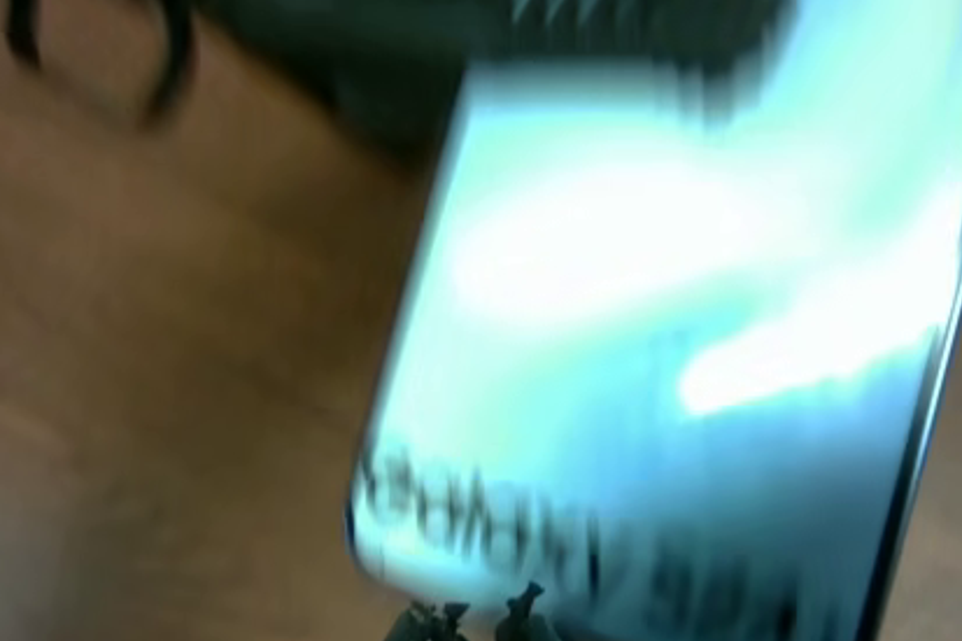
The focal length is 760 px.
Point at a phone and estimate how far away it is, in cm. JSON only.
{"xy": [651, 420], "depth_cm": 9.5}
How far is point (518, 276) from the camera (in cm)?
10.4
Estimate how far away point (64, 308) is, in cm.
45.5
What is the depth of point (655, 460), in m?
0.094
